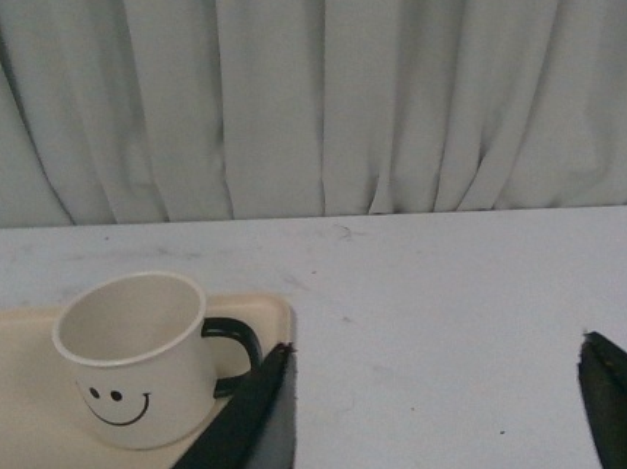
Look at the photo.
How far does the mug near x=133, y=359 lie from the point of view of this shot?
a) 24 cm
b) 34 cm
b) 34 cm
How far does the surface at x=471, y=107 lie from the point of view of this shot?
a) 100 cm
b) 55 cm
b) 55 cm
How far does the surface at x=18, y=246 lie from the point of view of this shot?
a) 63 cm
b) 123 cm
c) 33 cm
a) 63 cm
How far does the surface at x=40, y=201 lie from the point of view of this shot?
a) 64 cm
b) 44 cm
a) 64 cm
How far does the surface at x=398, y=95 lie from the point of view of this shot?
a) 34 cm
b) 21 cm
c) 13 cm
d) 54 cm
d) 54 cm
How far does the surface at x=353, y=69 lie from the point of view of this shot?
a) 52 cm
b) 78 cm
a) 52 cm
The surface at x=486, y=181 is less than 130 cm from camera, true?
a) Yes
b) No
a) Yes
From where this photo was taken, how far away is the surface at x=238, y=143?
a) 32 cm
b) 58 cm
b) 58 cm
